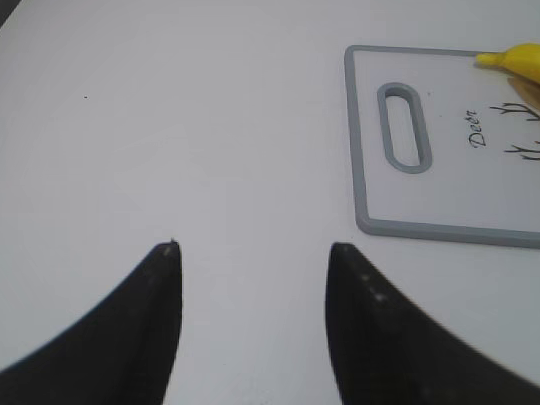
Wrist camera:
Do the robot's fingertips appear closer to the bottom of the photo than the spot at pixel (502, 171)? yes
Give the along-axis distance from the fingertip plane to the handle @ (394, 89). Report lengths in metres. 0.376 metres
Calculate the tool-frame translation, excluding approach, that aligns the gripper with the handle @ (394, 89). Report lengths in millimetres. right: 143 millimetres; down: 41 millimetres
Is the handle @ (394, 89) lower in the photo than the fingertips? no
